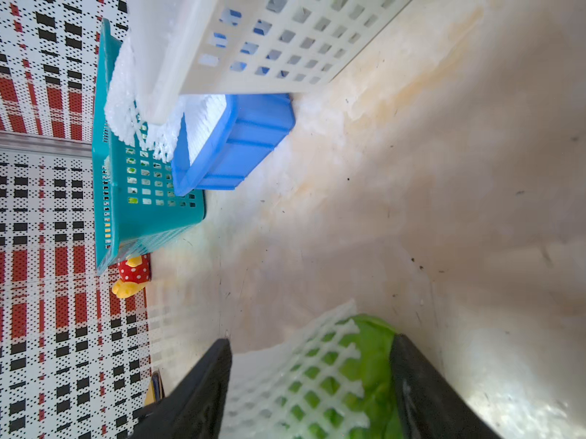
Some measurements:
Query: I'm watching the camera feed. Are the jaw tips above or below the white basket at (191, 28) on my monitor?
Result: In the picture, the jaw tips are below the white basket at (191, 28).
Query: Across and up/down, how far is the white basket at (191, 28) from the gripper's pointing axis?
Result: The gripper should go 3.7 cm to the left and 10.3 cm up.
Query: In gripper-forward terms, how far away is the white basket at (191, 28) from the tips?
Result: It's 3.2 cm.
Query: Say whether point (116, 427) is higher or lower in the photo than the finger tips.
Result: Point (116, 427) is lower in the photo.
